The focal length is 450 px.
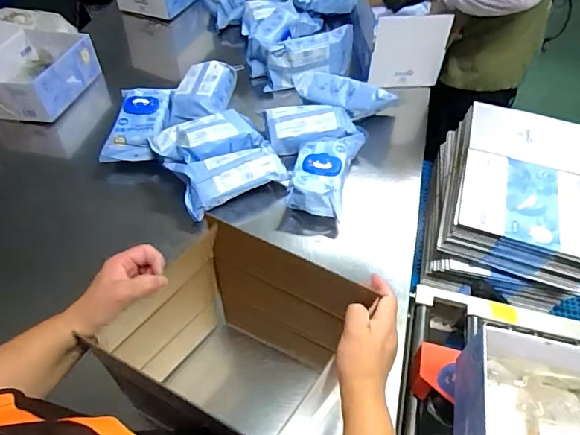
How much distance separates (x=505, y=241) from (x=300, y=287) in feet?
1.891

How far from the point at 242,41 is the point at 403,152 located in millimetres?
617

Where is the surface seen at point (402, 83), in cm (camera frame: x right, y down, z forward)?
(30.8, -36.9, 123.5)

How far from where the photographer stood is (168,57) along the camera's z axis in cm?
153.9

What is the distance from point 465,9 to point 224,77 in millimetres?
602

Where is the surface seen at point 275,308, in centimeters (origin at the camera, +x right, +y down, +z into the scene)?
(-2.2, 13.6, 67.4)

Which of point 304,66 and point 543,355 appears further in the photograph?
point 304,66

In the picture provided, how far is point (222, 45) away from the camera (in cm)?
144.5

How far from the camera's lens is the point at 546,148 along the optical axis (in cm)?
107.7

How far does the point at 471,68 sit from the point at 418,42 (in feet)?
0.628

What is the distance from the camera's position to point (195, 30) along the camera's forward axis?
4.870 feet

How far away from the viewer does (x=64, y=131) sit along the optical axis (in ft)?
3.775

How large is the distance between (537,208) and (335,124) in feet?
1.564

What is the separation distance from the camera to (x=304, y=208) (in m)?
0.940

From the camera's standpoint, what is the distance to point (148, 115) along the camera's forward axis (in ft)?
3.395

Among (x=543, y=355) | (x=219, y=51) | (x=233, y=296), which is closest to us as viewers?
(x=543, y=355)

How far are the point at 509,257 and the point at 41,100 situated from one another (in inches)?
43.97

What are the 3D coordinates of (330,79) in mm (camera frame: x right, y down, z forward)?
(97, -328, 1067)

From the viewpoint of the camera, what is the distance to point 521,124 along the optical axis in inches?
43.86

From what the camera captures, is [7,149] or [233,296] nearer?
[233,296]

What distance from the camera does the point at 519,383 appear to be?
1.938 ft

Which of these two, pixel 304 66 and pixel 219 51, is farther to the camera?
pixel 219 51

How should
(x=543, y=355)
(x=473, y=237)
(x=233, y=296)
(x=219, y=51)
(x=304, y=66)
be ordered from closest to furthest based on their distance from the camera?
(x=543, y=355)
(x=233, y=296)
(x=473, y=237)
(x=304, y=66)
(x=219, y=51)
